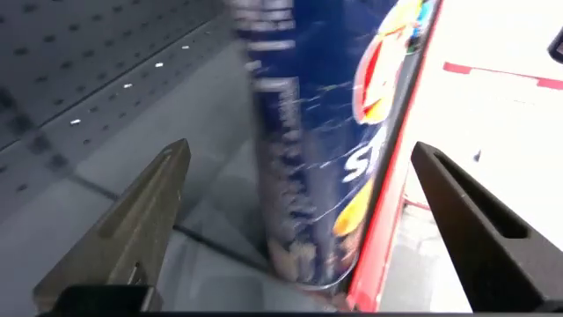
- camera to pixel (364, 238) distance pls
- 23.1 centimeters.
- What's the as-the-crow-flies distance from pixel (311, 249) to pixel (364, 238)?
- 8.4 centimeters.
- Tell me the depth offset from pixel (515, 260) to pixel (168, 97).
- 31.4 centimeters.
- Tell me the distance from the camera to pixel (311, 249).
- 16.4 centimeters.
- is pixel (217, 106) nearer to camera compared to pixel (261, 47)
Answer yes or no.
- No.
